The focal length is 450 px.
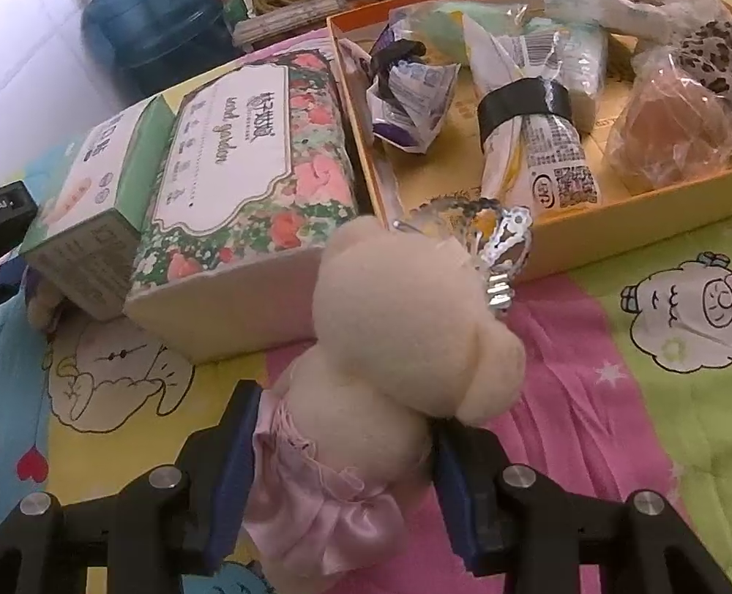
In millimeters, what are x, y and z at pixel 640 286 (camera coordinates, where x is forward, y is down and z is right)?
(150, -3, 106)

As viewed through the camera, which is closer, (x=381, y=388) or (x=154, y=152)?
(x=381, y=388)

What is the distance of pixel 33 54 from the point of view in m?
0.52

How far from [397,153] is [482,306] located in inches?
5.80

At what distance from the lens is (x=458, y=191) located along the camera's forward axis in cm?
19.6

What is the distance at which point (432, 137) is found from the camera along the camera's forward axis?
7.94 inches

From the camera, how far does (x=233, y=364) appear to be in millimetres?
181

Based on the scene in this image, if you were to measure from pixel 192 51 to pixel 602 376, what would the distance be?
975 millimetres

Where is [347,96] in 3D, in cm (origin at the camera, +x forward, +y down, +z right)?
(20.5, -9.8, -0.8)

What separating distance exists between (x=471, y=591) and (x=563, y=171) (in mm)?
148

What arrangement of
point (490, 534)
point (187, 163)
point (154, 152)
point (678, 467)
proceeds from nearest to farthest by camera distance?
point (490, 534) < point (678, 467) < point (187, 163) < point (154, 152)

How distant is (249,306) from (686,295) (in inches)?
6.49

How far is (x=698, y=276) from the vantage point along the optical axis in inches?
5.71

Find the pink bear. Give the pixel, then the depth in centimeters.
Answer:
(379, 391), 9.6 centimeters

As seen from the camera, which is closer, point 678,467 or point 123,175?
point 678,467

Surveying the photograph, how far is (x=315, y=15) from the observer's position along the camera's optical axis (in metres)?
0.81

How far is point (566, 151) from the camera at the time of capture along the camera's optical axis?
0.15 metres

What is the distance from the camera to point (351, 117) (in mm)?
193
